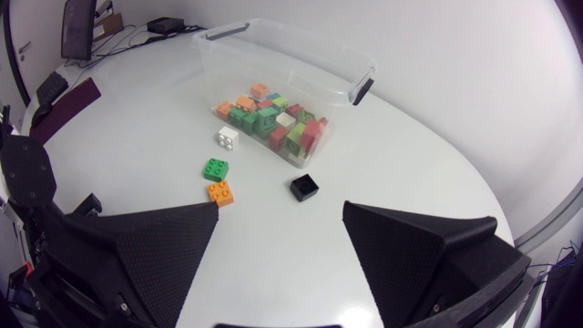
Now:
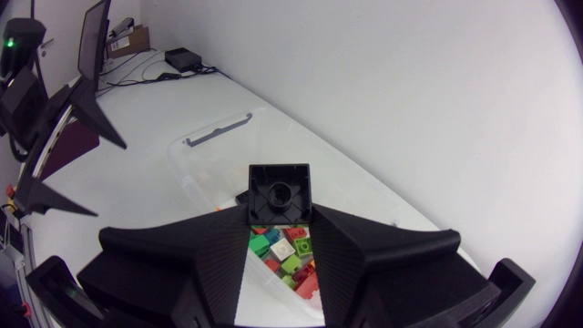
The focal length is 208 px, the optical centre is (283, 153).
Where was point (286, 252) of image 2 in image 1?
[288, 122]
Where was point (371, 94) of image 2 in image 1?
[338, 16]
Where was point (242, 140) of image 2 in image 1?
[243, 44]
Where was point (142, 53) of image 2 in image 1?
[120, 32]
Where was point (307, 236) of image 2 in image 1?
[306, 114]
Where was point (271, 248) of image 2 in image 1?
[277, 119]
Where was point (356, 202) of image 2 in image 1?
[339, 67]
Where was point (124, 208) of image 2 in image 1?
[136, 126]
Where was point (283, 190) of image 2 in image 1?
moved
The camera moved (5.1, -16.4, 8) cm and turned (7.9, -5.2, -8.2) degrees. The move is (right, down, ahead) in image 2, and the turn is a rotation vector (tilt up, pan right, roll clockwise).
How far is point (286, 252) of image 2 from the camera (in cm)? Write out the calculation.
Match in image 1: (288, 122)
Lens distortion: too large to triangulate
Depth by eye: about 32.2 cm
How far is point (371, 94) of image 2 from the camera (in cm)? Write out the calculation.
Match in image 1: (338, 16)
Lens distortion: too large to triangulate
Depth by eye: about 45.4 cm
